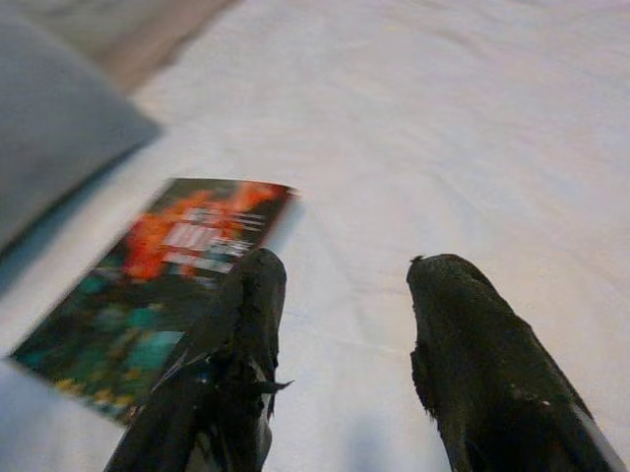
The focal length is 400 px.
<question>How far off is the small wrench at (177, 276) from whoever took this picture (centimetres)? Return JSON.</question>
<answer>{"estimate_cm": null}</answer>
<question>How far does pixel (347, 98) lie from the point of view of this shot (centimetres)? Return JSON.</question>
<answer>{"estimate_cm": 42.9}</answer>
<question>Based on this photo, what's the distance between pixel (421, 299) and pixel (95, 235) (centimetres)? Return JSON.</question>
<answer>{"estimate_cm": 34.6}</answer>
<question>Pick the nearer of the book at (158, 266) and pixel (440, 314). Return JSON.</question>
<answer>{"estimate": "pixel (440, 314)"}</answer>
